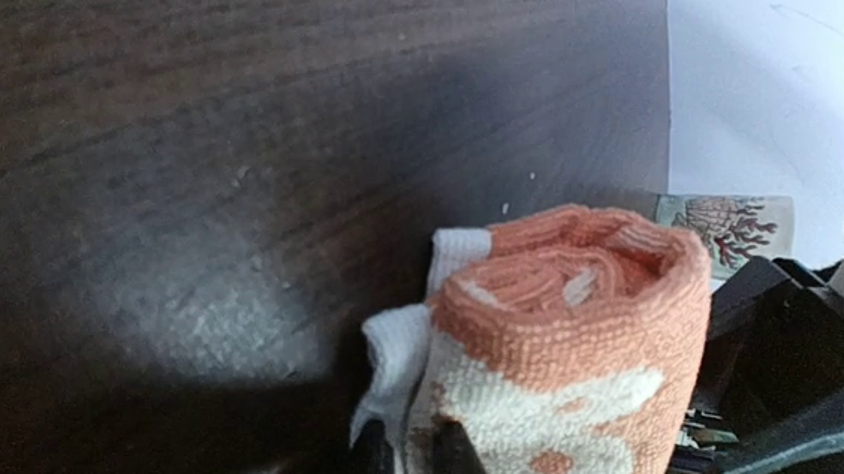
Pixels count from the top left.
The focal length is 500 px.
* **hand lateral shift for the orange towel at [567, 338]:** Right: 2.7 centimeters.
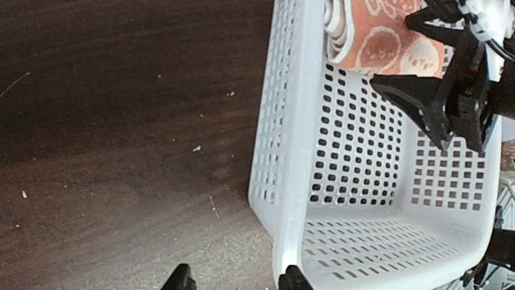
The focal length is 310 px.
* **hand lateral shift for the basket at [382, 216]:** Right: 14.4 centimeters.
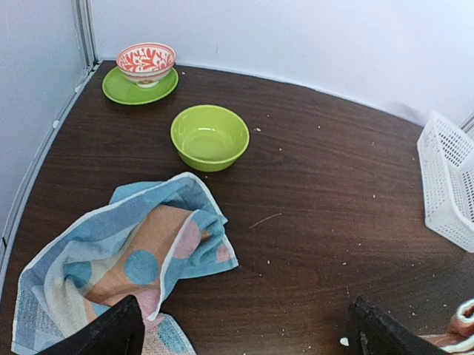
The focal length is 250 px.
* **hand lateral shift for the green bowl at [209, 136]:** Left: 5.8 centimeters.
